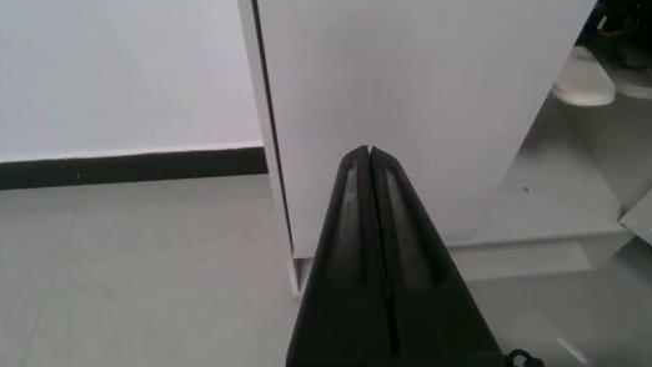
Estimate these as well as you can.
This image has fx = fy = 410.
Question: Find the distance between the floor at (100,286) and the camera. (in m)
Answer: 0.692 meters

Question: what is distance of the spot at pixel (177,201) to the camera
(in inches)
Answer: 30.7 inches

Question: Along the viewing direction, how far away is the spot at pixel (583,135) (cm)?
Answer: 67.0 centimeters

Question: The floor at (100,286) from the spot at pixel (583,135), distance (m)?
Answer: 0.856 meters

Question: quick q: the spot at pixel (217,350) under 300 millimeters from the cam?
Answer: no

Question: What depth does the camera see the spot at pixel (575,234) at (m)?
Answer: 0.576 meters

